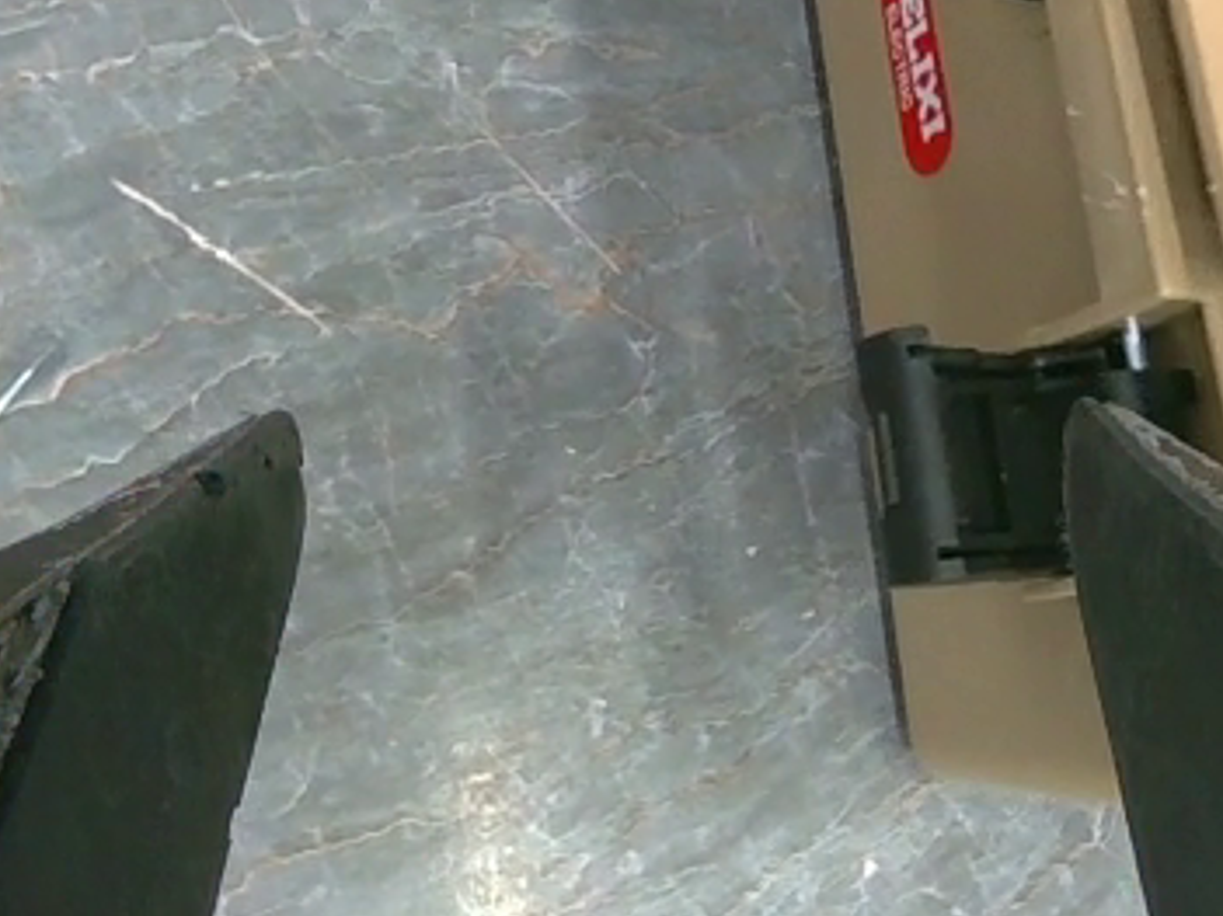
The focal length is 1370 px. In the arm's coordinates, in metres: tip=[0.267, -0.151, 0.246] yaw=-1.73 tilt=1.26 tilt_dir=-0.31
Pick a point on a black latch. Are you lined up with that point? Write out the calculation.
Black latch: pixel (963, 423)
Spot straight below the gripper: (310, 642)
Error right in the picture ≈ 0.106 m
Error up in the picture ≈ 0.036 m
Picture right, in the arm's axes = (cos(yaw), sin(yaw)) = (cos(-1.73), sin(-1.73)) = (-0.159, -0.987)
Picture up, in the arm's axes = (-sin(yaw), cos(yaw)) = (0.987, -0.159)
Move = error right × picture right + error up × picture up = 0.106 × (-0.159, -0.987) + 0.036 × (0.987, -0.159) = (0.019, -0.110) m
New position = tip + move = (0.267, -0.151) + (0.019, -0.110) = (0.286, -0.261) m
Length of the move = √(0.019² + (-0.110)²) = 0.112 m
Lined up (within 0.02 m)? 0.112 ≥ 0.02, so no
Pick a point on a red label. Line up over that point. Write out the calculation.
Red label: pixel (907, 5)
Spot straight below the gripper: (310, 642)
Error right in the picture ≈ 0.135 m
Error up in the picture ≈ 0.174 m
Picture right, in the arm's axes = (cos(yaw), sin(yaw)) = (cos(-1.73), sin(-1.73)) = (-0.159, -0.987)
Picture up, in the arm's axes = (-sin(yaw), cos(yaw)) = (0.987, -0.159)
Move = error right × picture right + error up × picture up = 0.135 × (-0.159, -0.987) + 0.174 × (0.987, -0.159) = (0.150, -0.161) m
New position = tip + move = (0.267, -0.151) + (0.150, -0.161) = (0.417, -0.312) m
Length of the move = √(0.150² + (-0.161)²) = 0.220 m
Already lined up (within 0.02 m)? 0.220 ≥ 0.02, so no
